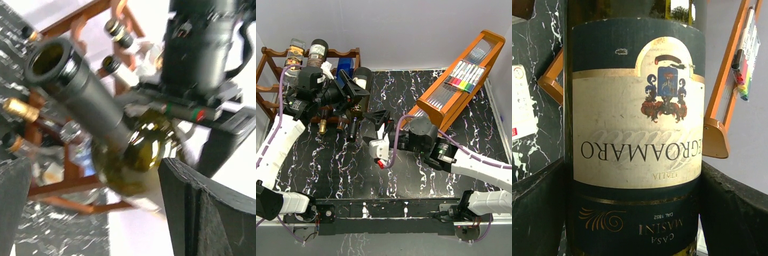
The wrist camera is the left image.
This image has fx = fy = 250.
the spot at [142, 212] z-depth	73.1 cm
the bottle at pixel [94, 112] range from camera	13.5 cm
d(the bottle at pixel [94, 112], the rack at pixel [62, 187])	30.3 cm
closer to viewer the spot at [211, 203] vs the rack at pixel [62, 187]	the spot at [211, 203]
